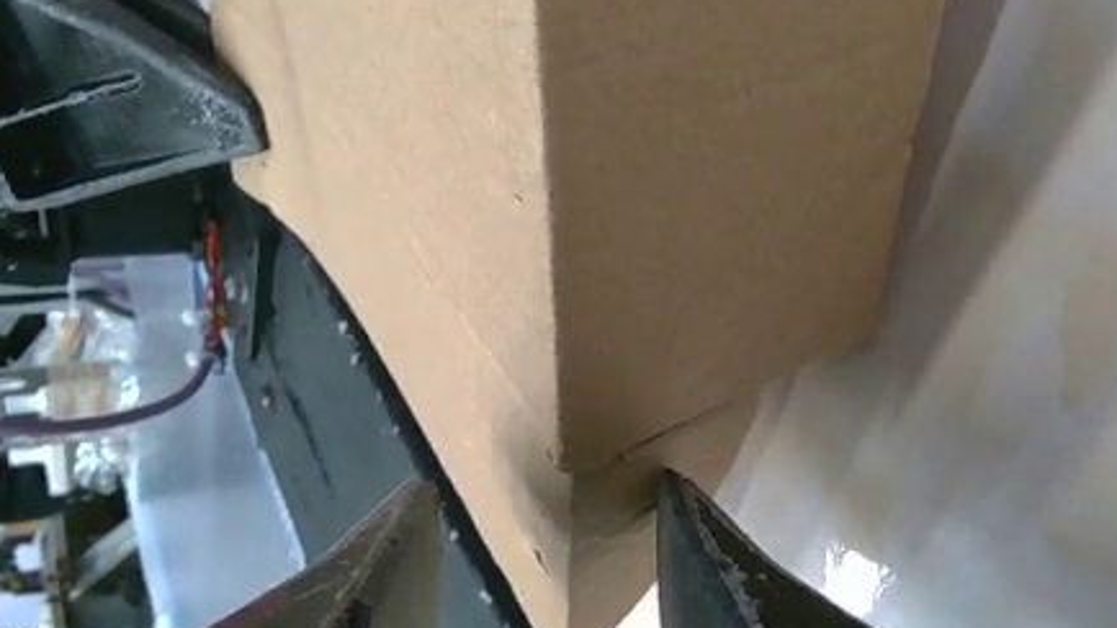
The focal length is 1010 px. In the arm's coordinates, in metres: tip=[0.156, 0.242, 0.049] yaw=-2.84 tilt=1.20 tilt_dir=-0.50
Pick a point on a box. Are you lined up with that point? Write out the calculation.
Box: pixel (600, 562)
Spot straight below the gripper: (548, 500)
Offset right in the image ≈ 0.005 m
Offset up in the image ≈ -0.010 m
Image right, in the arm's axes = (cos(yaw), sin(yaw)) = (cos(-2.84), sin(-2.84)) = (-0.955, -0.297)
Image up, in the arm's axes = (-sin(yaw), cos(yaw)) = (0.297, -0.955)
Move = offset right · image right + offset up · image up = 0.005 · (-0.955, -0.297) + (-0.010) · (0.297, -0.955) = (-0.008, 0.008) m
Goal = tip + move = (0.156, 0.242) + (-0.008, 0.008) = (0.148, 0.250) m
Distance to move = √((-0.008)² + 0.008²) = 0.011 m
Lined up (within 0.02 m)? 0.011 < 0.02, so yes
